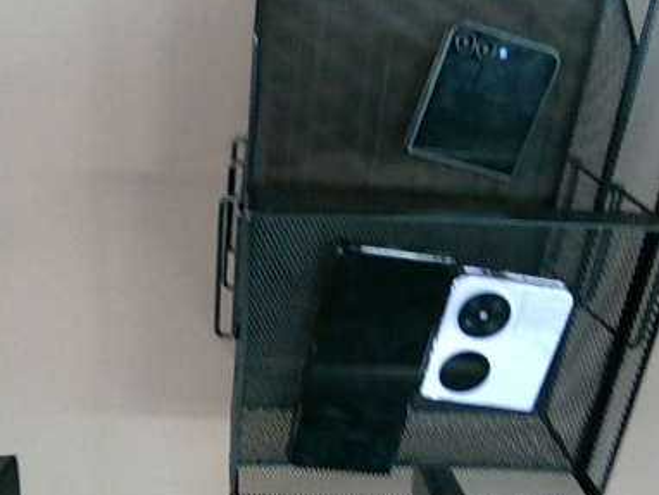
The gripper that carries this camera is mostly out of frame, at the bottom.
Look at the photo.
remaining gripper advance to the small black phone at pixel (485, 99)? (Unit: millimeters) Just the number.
273
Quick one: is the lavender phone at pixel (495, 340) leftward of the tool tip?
no
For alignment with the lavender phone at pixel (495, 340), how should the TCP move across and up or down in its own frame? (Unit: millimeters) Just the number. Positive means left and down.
[-150, 31]
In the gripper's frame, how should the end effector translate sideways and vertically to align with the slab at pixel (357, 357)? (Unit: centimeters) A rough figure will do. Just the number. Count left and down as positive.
[-7, 4]
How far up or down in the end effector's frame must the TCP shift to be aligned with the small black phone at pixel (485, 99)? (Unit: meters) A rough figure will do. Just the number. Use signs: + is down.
-0.11
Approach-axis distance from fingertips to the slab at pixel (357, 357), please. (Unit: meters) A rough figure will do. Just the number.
0.23
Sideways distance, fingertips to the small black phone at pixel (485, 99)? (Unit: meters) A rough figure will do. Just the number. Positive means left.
-0.15
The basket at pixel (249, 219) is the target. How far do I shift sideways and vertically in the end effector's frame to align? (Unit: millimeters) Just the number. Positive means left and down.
[-4, -45]
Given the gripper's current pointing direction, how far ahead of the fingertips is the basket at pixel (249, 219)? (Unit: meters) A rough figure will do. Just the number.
0.19
